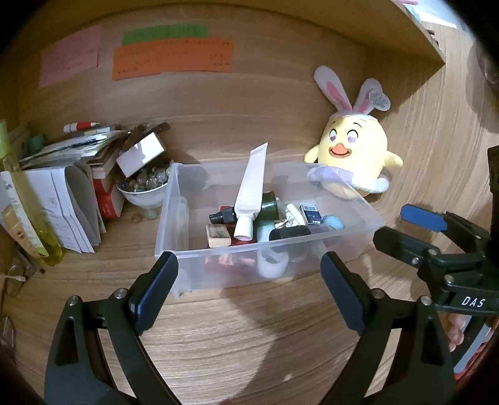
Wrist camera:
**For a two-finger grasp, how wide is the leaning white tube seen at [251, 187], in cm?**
3.2 centimetres

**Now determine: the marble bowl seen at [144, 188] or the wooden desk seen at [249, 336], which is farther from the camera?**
the marble bowl

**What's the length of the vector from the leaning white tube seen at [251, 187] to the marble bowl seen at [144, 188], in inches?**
6.0 inches

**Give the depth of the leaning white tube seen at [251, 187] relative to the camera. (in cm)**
24.4 centimetres

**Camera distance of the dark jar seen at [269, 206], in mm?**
236 millimetres

